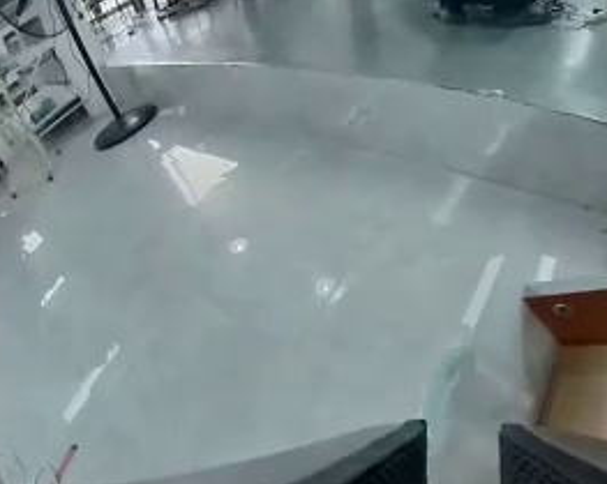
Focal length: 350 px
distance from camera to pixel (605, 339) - 15.4 cm
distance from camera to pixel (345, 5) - 183.5 cm
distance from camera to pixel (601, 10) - 114.0 cm
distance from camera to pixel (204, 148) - 161.0 cm
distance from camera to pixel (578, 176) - 73.6 cm
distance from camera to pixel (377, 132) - 117.0 cm
